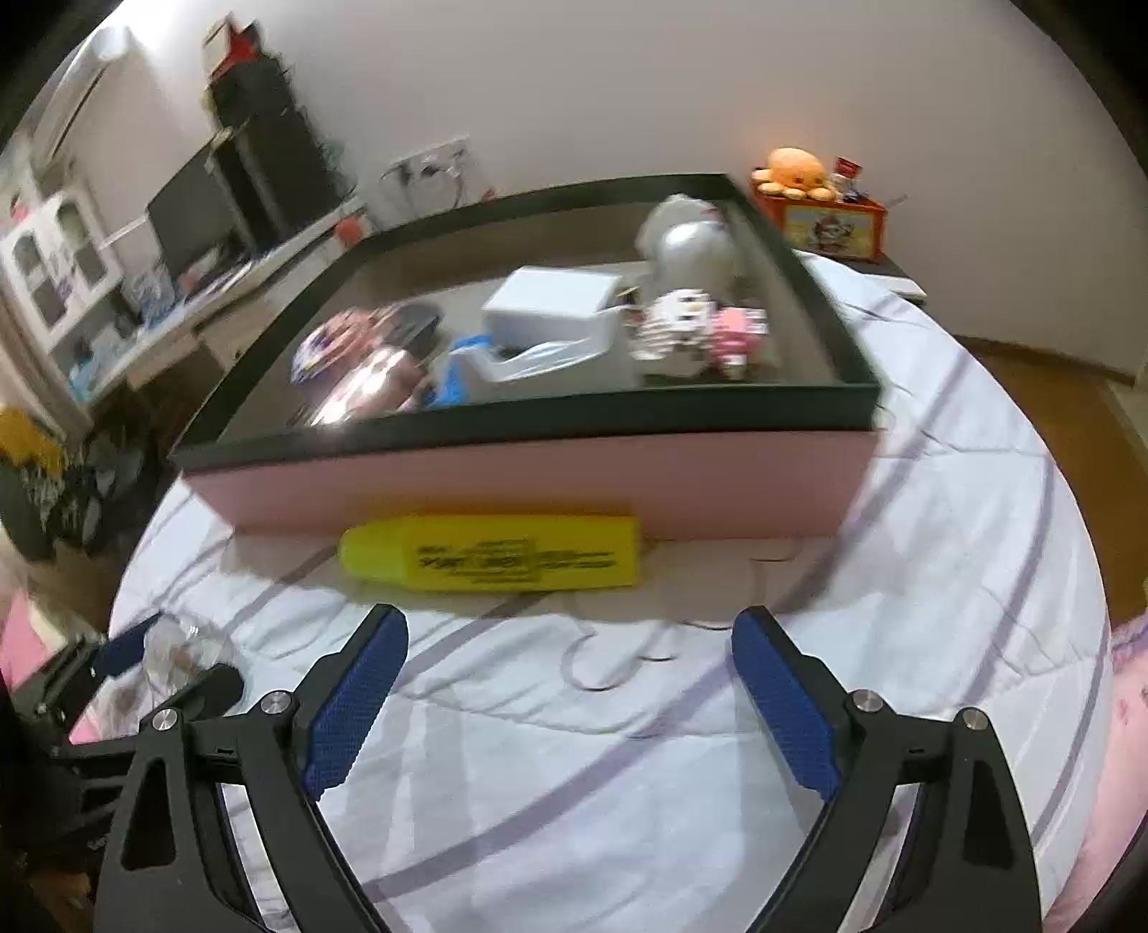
Looking at this photo, what's the depth of the box, in centimetres? Answer: 11.6 centimeters
Judging by the image, how wide do you think the yellow marker is, in centimetres? Answer: 2.3 centimeters
The yellow marker — depth, in centimetres? Answer: 12.6 centimeters
